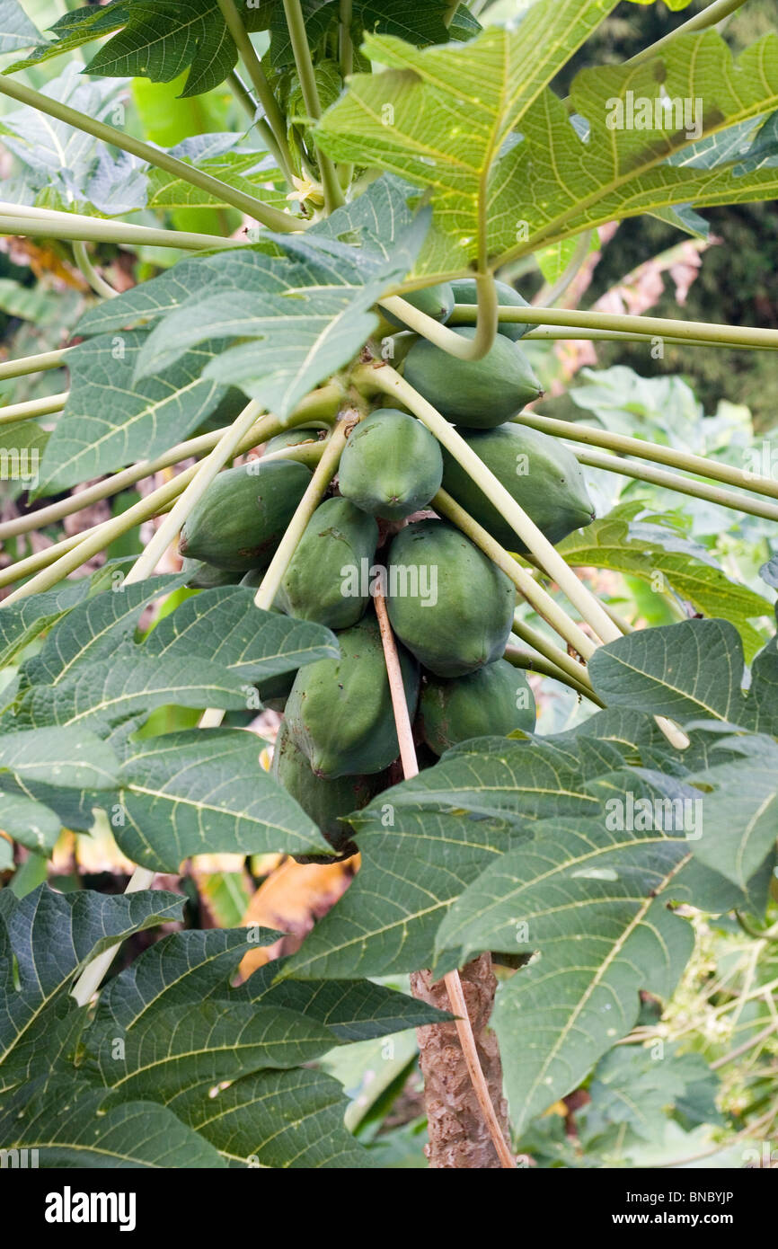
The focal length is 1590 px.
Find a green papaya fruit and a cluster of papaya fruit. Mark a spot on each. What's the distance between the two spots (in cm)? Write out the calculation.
Green papaya fruit: at (447, 599), depth ≈ 150.7 cm
Cluster of papaya fruit: at (400, 566), depth ≈ 155.7 cm
Difference in the image plane ≈ 5.6 cm
Depth difference = 155.7 - 150.7 = 5.0 cm
Total distance = sqrt(difference in the image plane^2 + depth difference^2) = sqrt(5.6^2 + 5.0^2) = 7.5 cm
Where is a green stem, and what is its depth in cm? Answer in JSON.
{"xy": [292, 537], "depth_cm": 152.1}
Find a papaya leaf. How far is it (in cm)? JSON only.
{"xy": [445, 847], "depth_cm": 130.2}
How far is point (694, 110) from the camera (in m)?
1.30
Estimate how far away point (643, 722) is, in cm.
137.8
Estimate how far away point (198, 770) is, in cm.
123.3
